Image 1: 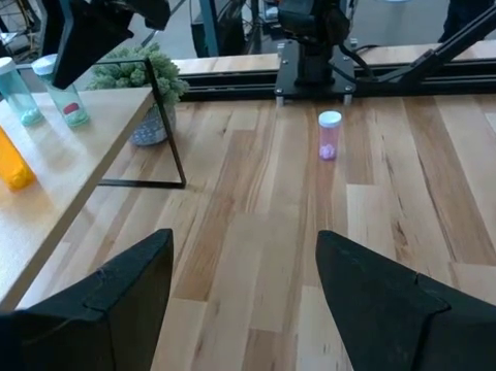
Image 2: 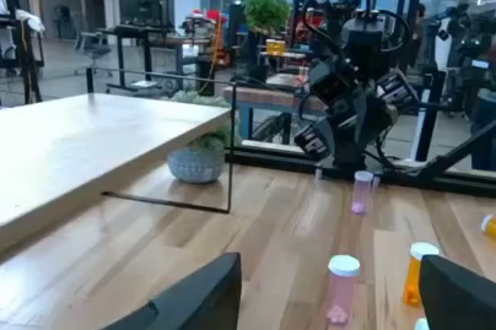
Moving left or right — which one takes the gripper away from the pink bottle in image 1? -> left
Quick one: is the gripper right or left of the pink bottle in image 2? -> left
